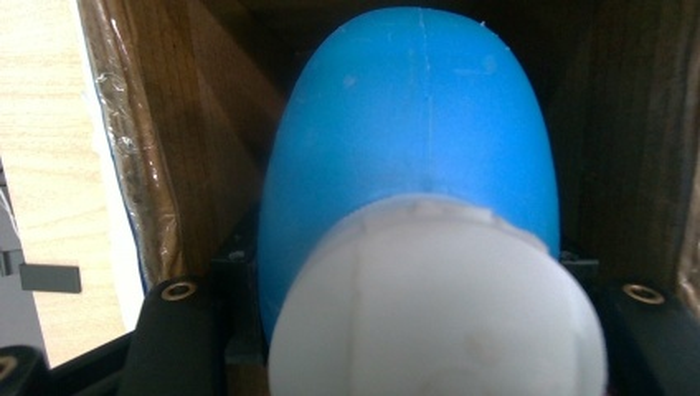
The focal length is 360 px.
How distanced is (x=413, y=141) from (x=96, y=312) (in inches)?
11.82

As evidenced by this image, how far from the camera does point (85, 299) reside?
0.268m

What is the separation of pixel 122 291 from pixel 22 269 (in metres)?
0.077

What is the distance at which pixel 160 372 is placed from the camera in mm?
60

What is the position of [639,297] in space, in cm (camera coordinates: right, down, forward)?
(6.2, 2.1, 7.5)

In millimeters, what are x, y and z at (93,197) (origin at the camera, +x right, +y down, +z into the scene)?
(-181, -1, 251)

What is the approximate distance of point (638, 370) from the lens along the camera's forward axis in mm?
63

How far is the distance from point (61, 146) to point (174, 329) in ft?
0.810

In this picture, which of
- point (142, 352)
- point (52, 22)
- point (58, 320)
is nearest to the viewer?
point (142, 352)

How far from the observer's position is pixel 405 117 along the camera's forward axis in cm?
7.6

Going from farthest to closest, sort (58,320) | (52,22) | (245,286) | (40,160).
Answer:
(58,320), (40,160), (52,22), (245,286)

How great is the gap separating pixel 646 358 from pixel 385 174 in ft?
0.184

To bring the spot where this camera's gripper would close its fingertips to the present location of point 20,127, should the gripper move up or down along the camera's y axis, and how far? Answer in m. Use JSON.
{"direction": "up", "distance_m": 0.055}

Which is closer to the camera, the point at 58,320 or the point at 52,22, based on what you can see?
the point at 52,22

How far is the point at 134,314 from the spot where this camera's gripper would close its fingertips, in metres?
0.246

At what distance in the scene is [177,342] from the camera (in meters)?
0.066

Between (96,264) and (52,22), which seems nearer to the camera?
(52,22)

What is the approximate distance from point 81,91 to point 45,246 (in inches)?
4.70

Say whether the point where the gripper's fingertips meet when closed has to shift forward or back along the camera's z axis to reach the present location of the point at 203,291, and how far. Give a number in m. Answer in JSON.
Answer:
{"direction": "back", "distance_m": 0.033}

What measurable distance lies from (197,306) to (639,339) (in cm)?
8.6

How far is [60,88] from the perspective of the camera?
0.768 feet

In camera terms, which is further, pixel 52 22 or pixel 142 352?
pixel 52 22

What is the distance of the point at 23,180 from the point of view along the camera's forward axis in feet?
0.822

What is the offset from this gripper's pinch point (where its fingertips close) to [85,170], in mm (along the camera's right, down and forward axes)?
(-194, -26, 134)

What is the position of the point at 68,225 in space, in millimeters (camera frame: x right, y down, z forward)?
(-203, 20, 257)

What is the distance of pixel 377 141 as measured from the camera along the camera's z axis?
7.5 cm

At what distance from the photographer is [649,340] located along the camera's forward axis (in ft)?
0.212
